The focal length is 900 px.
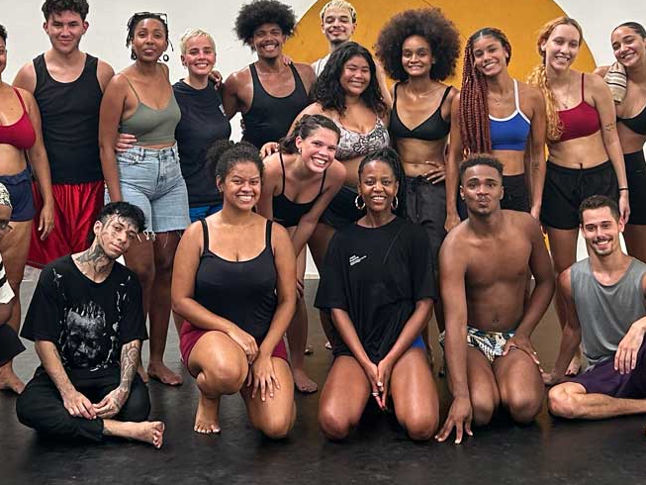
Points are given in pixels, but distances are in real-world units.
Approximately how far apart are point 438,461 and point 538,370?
0.68m

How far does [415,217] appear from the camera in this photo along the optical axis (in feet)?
12.8

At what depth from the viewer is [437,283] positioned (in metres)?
3.69

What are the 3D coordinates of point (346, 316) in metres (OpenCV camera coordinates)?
(0.09, 0.28, 3.47)

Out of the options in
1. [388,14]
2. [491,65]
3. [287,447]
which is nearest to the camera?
[287,447]

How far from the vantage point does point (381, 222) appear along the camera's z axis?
11.7 feet

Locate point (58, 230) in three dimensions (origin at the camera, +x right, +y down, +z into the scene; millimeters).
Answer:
(-1172, -55, 4009)

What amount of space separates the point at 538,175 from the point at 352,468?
1.69 metres

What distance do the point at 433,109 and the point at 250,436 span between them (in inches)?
61.6

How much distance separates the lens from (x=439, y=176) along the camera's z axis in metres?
3.89

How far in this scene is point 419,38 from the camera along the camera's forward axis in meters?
3.82

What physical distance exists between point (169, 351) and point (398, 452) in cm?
187

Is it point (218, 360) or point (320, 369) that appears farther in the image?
point (320, 369)

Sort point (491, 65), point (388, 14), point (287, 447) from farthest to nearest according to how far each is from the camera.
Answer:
point (388, 14)
point (491, 65)
point (287, 447)

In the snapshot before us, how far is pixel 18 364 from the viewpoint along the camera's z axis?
14.4ft

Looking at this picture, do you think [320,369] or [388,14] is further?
[388,14]

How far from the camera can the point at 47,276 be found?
10.9 ft

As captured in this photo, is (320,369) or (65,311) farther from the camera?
(320,369)

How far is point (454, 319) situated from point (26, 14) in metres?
4.64

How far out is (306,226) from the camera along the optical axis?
375 cm

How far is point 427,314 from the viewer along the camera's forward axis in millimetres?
3462

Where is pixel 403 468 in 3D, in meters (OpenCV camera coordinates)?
(0.26, 0.74, 2.95)

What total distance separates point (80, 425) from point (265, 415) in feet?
2.15
